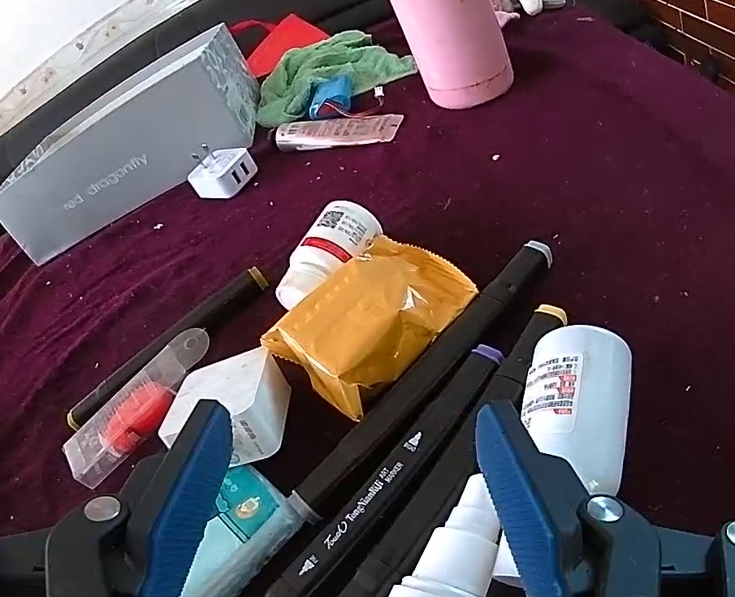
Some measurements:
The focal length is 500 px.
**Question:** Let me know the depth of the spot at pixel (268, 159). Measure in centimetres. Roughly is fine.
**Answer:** 39cm.

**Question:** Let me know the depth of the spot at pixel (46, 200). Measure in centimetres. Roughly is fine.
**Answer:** 40cm.

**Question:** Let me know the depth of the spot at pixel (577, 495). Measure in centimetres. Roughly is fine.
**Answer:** 7cm.

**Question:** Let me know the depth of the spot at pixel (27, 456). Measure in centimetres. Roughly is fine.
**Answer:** 25cm.

